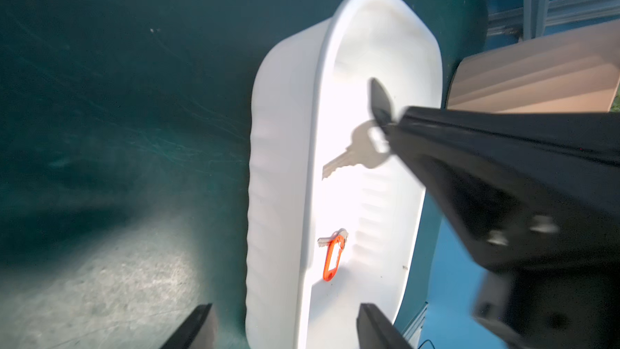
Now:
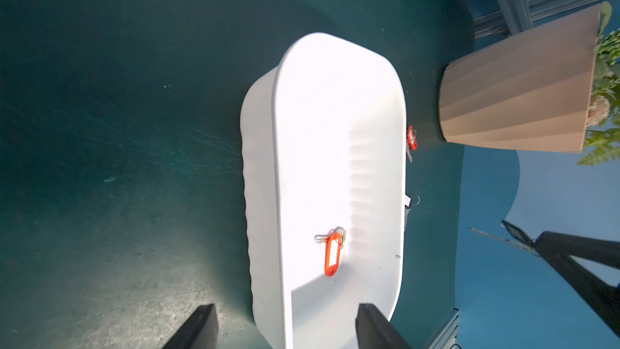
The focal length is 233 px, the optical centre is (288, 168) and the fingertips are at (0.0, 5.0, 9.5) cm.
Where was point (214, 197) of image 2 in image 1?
[210, 193]
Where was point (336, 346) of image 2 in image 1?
out of view
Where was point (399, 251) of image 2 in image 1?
[407, 262]
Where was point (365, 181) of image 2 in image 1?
[381, 183]
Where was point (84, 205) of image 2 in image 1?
[16, 201]
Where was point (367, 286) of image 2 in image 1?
[367, 294]
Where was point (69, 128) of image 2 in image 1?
out of view
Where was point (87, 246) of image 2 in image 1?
[20, 259]
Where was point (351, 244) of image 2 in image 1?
[354, 247]
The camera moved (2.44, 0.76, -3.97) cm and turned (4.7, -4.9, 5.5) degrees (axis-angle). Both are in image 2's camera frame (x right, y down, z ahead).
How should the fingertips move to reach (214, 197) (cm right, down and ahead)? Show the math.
In image 1: (210, 193)
Lens distortion: small
Corrected for the turn = (210, 193) rotated by (-4.7, 4.9, -5.5) degrees = (234, 218)
Shift in y = 218 − 197 = 21 px
Pixels from centre = 218 − 168 = 50 px
Depth = (focal length × move down − pixels from centre × move ahead) / shift = (233 × 0.76 − 50 × (-3.97)) / 21 = (177.08 − (-198.5)) / 21 = 375.58 / 21 = 17.9 cm
Right of the camera = (x − centre x) × depth / focal length = (214 − 288) × 17.9 / 233 = -5.7 cm
Down from the camera = (y − centre y) × depth / focal length = (197 − 168) × 17.9 / 233 = 2.2 cm
Offset = (right, down, depth) − fingertips = (-5.7, 2.2, 17.9) − (0.0, 5.0, 9.5) = (-5.7, -2.8, 8.4) cm
If I closed now, would that point be between the fingertips? no
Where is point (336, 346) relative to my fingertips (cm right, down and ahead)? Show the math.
In image 1: out of view, so can't triangulate
Estimated depth ≈ 22.6 cm
Right of the camera ≈ 4.7 cm
Down from the camera ≈ 16.2 cm
Offset = (right, down, depth) − fingertips = (4.7, 16.2, 22.6) − (0.0, 5.0, 9.5) = (4.7, 11.2, 13.1) cm
If I closed now, would that point be between the fingertips? no
